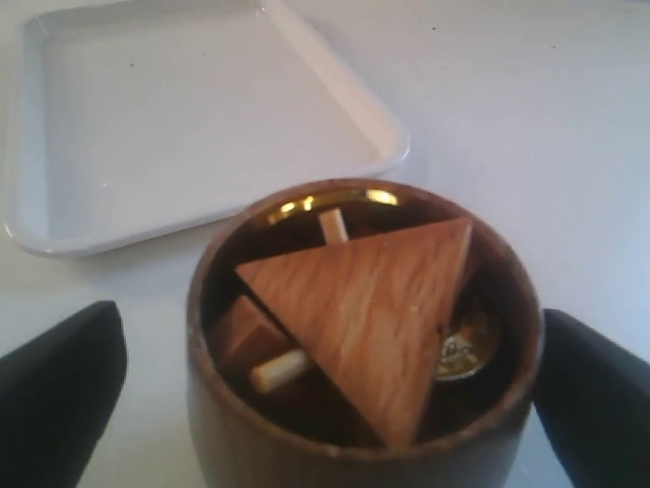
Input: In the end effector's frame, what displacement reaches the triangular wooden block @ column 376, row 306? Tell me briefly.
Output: Move 0.8 cm right, 2.8 cm up and 2.2 cm back.
